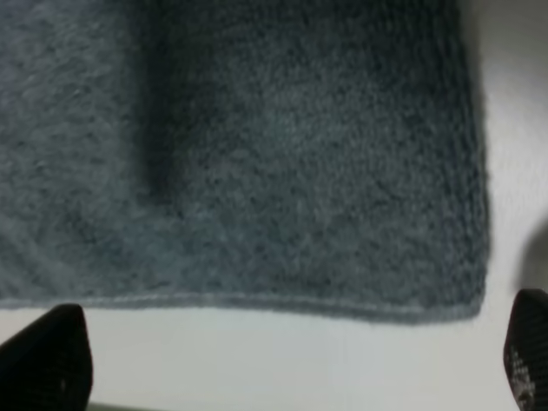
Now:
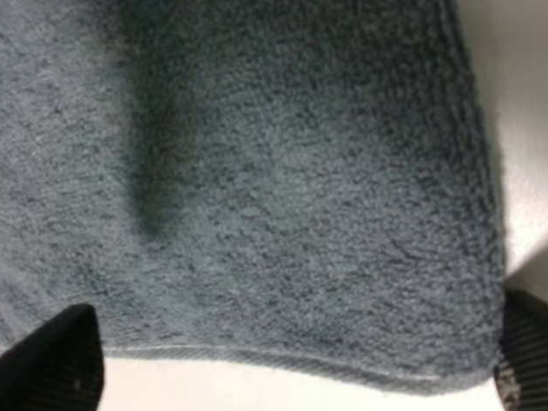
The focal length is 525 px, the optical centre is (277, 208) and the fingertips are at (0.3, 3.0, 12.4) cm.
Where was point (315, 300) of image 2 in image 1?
[302, 245]
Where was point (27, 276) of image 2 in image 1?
[15, 224]
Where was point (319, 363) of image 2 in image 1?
[307, 304]
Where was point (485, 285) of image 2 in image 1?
[466, 223]
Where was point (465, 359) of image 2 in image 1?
[446, 293]
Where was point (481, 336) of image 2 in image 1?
[463, 273]
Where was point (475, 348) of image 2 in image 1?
[456, 284]
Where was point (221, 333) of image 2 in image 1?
[208, 280]
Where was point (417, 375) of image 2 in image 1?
[403, 308]
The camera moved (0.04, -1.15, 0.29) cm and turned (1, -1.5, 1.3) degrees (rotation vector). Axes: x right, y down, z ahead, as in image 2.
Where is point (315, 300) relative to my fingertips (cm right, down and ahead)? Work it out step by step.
Same point in image 1: (302, 245)
Lens distortion: small
With the camera's turn undone = (302, 245) rotated by (-1, 1.5, -1.3) degrees = (317, 254)
Shift in y = 254 − 300 = -46 px
Pixels from centre = 254 − 208 = 46 px
Depth = (focal length × move down − pixels from centre × move ahead) / shift = (525 × (-1.15) − 46 × 0.29) / (-46) = (-603.75 − 13.34) / (-46) = -617.09 / (-46) = 13.4 cm
Right of the camera = (x − centre x) × depth / focal length = (315 − 277) × 13.4 / 525 = 1.0 cm
Down from the camera = (y − centre y) × depth / focal length = (300 − 208) × 13.4 / 525 = 2.3 cm
Offset = (right, down, depth) − fingertips = (1.0, 2.3, 13.4) − (0.3, 3.0, 12.4) = (0.7, -0.7, 1.0) cm
Is that point where the fingertips would close? maybe
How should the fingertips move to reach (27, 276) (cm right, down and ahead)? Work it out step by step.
Same point in image 1: (15, 224)
Lens distortion: small
With the camera's turn undone = (15, 224) rotated by (-1, 1.5, -1.3) degrees = (32, 239)
Shift in y = 239 − 276 = -37 px
Pixels from centre = 239 − 208 = 31 px
Depth = (focal length × move down − pixels from centre × move ahead) / shift = (525 × (-1.15) − 31 × 0.29) / (-37) = (-603.75 − 8.99) / (-37) = -612.74 / (-37) = 16.6 cm
Right of the camera = (x − centre x) × depth / focal length = (27 − 277) × 16.6 / 525 = -7.9 cm
Down from the camera = (y − centre y) × depth / focal length = (276 − 208) × 16.6 / 525 = 2.2 cm
Offset = (right, down, depth) − fingertips = (-7.9, 2.2, 16.6) − (0.3, 3.0, 12.4) = (-8.2, -0.8, 4.2) cm
Is that point where the fingertips would close? no
